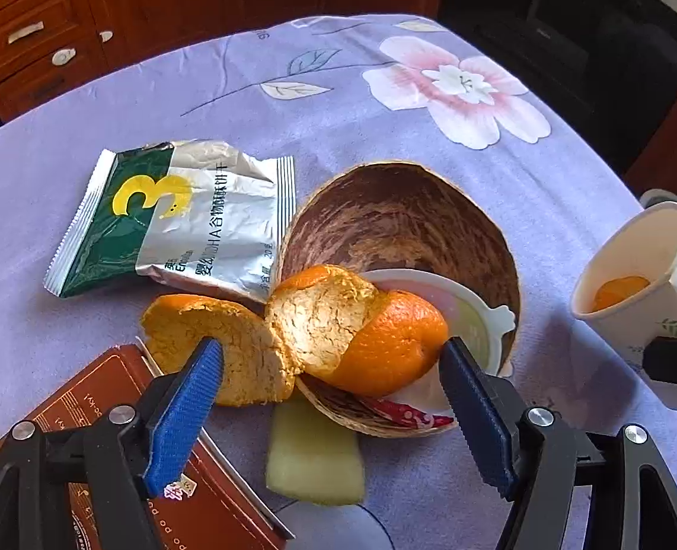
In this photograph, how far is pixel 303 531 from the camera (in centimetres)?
11.4

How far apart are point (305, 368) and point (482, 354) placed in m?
0.062

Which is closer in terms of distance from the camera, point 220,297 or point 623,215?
point 220,297

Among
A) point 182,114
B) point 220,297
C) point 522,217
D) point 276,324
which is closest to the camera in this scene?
point 276,324

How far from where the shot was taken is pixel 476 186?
20.2 cm

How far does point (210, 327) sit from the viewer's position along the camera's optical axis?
11.9cm

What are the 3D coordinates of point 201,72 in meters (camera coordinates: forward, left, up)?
(0.247, 0.111, 0.163)

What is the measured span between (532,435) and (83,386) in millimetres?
149

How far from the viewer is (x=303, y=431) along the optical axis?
0.401 ft

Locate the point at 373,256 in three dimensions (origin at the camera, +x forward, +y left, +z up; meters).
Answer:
(0.157, -0.015, 0.008)

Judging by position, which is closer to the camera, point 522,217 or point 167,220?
point 167,220

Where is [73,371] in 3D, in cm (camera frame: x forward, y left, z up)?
(13.4, 12.3, -4.8)

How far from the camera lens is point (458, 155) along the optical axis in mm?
213

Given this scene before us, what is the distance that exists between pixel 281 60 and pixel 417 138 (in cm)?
13.7

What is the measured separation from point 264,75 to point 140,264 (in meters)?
0.186

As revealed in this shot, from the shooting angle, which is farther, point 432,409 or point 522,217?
point 522,217

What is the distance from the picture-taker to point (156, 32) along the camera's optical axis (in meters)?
0.825

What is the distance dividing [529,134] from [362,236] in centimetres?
18.1

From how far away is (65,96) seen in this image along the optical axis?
234 mm

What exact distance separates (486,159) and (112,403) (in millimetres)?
242

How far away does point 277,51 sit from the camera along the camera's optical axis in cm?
26.6

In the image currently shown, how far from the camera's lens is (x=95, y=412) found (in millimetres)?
108

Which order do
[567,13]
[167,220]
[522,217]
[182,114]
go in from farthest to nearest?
[567,13] → [182,114] → [522,217] → [167,220]
